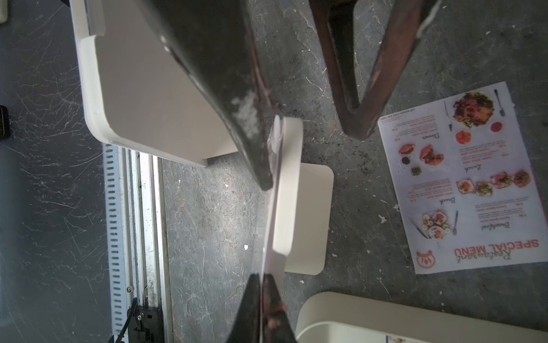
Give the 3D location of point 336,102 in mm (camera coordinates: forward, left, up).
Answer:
(111, -35, 36)

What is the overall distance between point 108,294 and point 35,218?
0.255 metres

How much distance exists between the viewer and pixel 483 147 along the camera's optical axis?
248 millimetres

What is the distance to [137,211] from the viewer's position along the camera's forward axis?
1.169 feet

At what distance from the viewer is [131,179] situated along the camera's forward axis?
35.7 cm

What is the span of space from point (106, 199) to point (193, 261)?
0.221 metres

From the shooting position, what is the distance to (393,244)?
0.267m

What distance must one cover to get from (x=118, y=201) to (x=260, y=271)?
1.337 ft

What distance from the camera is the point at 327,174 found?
283 mm

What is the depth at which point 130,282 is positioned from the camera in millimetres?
358

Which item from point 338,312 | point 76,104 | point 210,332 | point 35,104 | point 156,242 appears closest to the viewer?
point 338,312

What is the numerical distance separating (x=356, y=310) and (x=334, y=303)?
0.024 m

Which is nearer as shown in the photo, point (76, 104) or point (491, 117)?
point (491, 117)

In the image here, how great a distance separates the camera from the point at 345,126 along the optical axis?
112mm

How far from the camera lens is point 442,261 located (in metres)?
0.256

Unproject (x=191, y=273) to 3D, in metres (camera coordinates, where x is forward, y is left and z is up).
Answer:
(0.332, 0.145, -0.167)

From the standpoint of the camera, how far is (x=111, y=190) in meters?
0.368

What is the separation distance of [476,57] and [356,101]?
268 millimetres

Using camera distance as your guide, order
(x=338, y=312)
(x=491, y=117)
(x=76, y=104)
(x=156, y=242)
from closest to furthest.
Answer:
(x=338, y=312) < (x=491, y=117) < (x=156, y=242) < (x=76, y=104)

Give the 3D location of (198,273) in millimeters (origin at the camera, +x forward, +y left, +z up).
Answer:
(329, 132, -165)

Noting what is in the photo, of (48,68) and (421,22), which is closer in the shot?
(421,22)

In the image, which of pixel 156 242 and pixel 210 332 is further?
pixel 156 242

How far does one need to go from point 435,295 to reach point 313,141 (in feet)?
0.789
